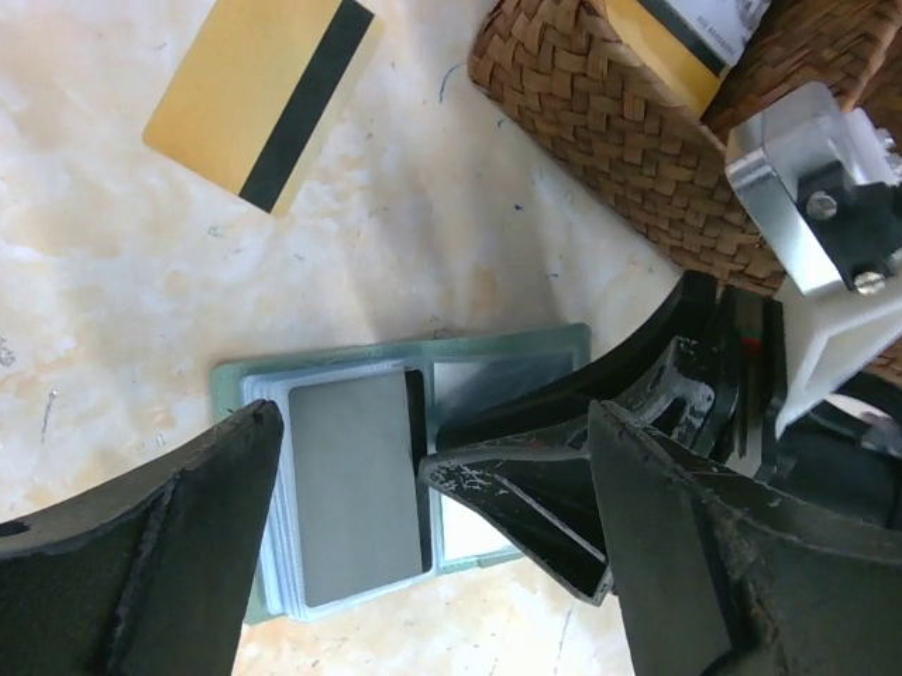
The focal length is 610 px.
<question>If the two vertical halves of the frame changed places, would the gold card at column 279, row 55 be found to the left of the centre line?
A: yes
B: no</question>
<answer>B</answer>
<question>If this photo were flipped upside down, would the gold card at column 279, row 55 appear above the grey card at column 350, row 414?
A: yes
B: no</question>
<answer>B</answer>
